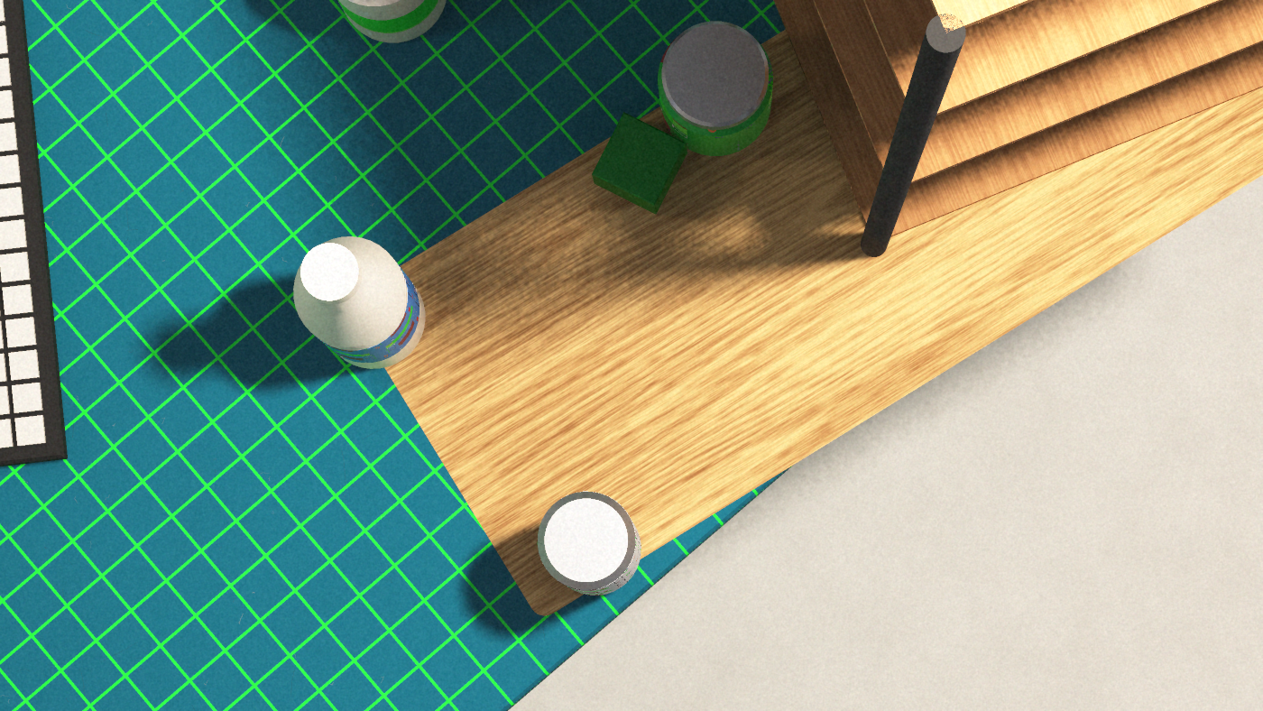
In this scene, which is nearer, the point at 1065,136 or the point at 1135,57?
the point at 1135,57

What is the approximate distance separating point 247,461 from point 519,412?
0.159 meters

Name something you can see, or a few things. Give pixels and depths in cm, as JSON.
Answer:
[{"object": "jar", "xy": [715, 88], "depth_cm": 196.4}, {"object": "can", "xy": [589, 543], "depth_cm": 191.0}]

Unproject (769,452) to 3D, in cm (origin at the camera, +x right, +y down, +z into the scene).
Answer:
(7.9, 5.6, 204.6)

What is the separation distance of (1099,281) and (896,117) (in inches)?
46.69

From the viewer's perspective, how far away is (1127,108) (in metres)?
2.052

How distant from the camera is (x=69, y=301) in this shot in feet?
6.774

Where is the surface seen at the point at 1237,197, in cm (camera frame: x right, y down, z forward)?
(50.9, -13.3, 299.0)

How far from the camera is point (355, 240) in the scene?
6.287ft

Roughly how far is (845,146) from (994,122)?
0.767 feet

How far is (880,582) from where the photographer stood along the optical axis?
2969 millimetres

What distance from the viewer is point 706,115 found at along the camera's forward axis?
1.962 metres

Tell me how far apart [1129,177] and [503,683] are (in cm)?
46.4

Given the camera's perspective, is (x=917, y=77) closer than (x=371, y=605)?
Yes

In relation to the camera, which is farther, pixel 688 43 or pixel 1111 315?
pixel 1111 315

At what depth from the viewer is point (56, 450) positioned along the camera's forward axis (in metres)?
2.043

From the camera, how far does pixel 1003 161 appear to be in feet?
6.729

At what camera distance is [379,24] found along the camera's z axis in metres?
2.010
